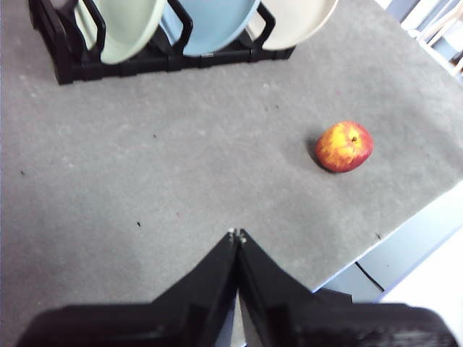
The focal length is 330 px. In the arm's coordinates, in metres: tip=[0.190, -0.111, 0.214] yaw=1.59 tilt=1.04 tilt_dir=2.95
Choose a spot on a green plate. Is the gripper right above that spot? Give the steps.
Green plate: at (123, 25)
Where the gripper would land: (158, 341)
Gap right in the picture ≈ -0.102 m
Gap up in the picture ≈ 0.347 m
Picture right, in the arm's axes = (cos(yaw), sin(yaw)) = (cos(1.59), sin(1.59)) = (-0.019, 1.000)
Picture up, in the arm's axes = (-sin(yaw), cos(yaw)) = (-1.000, -0.019)
Move = gap right × picture right + gap up × picture up = -0.102 × (-0.019, 1.000) + 0.347 × (-1.000, -0.019) = (-0.345, -0.109) m
Goal = tip + move = (0.190, -0.111) + (-0.345, -0.109) = (-0.155, -0.220) m
Distance to move = √((-0.345)² + (-0.109)²) = 0.362 m
Lined up (within 0.02 m)? 0.362 ≥ 0.02, so no
